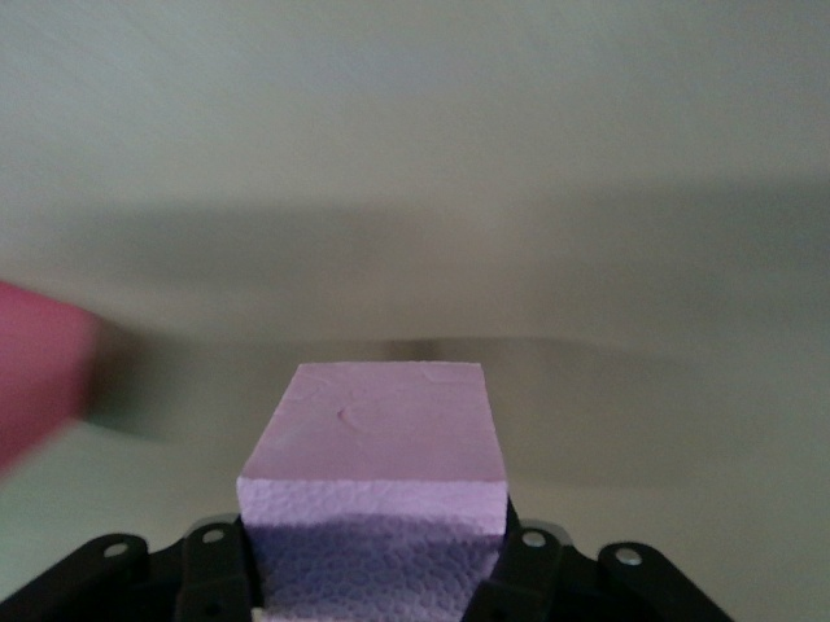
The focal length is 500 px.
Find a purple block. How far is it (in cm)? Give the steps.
Location: (372, 482)
Opposite edges: (237, 492), (506, 492)
Size in pixels = 506 - 237 = 269 px
Physical size ≈ 6.3 cm
Depth = focal length * physical size / size in pixels = 500 * 6.3 / 269 = 11.7 cm
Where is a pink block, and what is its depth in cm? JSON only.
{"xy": [47, 336], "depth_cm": 20.2}
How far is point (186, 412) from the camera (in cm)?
23.1
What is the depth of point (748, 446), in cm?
22.1
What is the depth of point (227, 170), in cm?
19.1
